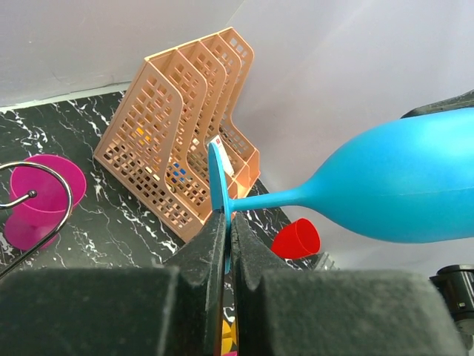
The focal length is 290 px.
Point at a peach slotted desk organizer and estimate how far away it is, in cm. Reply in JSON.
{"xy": [178, 103], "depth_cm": 44.6}
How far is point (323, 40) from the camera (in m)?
0.731
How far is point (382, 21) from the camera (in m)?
0.654
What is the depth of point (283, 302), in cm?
3.1
